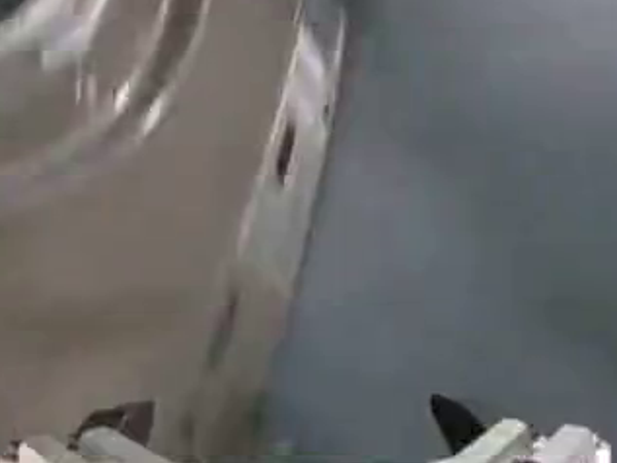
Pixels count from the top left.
Question: What's the length of the vector from the dark floor at 561,187 to pixel 532,207?
[1] 3.1 cm
[2] 1.5 cm
Answer: 1

Question: camera to pixel 499,279 distance pls
[1] 28.6 cm
[2] 124.6 cm
[3] 59.7 cm
Answer: 3

Question: What's the depth to the dark floor at 561,187?
[1] 61.4 cm
[2] 34.2 cm
[3] 19.1 cm
Answer: 1

Question: Range to pixel 532,207?
[1] 61.8 cm
[2] 32.3 cm
[3] 118.2 cm
Answer: 1

Question: In this picture, how far from the camera is pixel 444,380?
[1] 26.3 cm
[2] 57.2 cm
Answer: 2

Question: How far from the camera would you say pixel 259,349 is?
[1] 62.9 cm
[2] 38.9 cm
[3] 101.8 cm
[4] 164.8 cm
Answer: 1

Question: Calculate the distance from pixel 361,205 to pixel 444,380.
[1] 21.8 cm
[2] 12.5 cm
Answer: 1

Question: Is the camera more than 100 cm away from pixel 361,205?
[1] Yes
[2] No
Answer: 2

